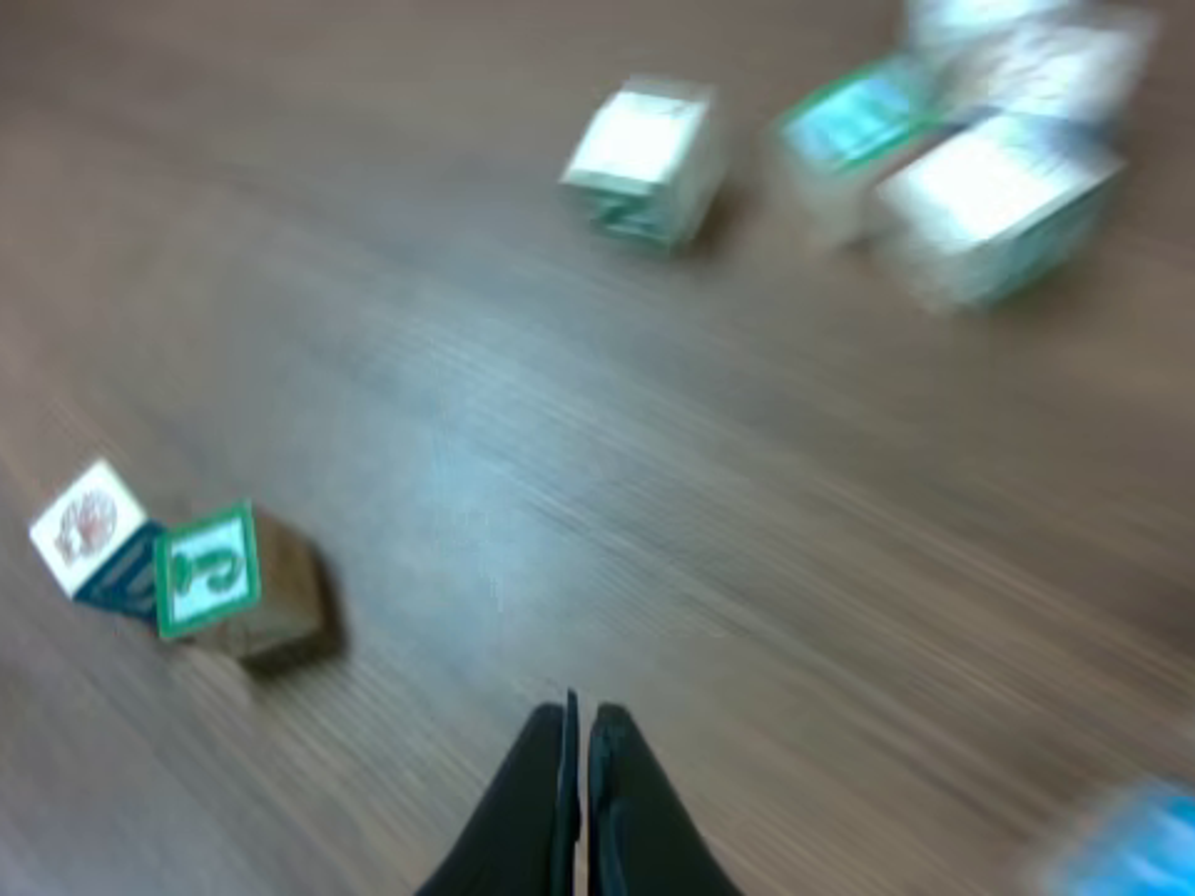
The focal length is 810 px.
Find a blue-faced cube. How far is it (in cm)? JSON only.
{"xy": [95, 533], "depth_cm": 21.4}
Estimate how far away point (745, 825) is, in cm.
17.1
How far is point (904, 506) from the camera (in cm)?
19.1
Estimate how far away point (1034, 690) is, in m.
0.168
